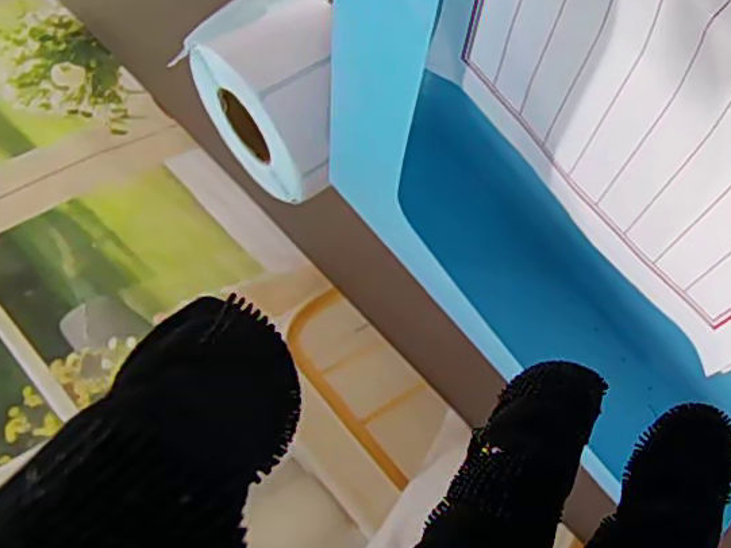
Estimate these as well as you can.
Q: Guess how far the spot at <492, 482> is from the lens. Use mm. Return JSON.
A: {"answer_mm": 109}
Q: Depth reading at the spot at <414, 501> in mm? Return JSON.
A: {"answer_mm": 522}
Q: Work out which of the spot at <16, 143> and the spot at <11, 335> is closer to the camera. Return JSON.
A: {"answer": "spot at <11, 335>"}
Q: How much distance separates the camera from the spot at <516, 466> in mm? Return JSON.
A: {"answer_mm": 110}
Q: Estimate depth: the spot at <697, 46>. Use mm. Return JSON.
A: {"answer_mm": 198}
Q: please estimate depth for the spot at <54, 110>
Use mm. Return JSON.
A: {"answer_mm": 753}
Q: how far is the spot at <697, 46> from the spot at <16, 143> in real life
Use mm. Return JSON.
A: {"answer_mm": 660}
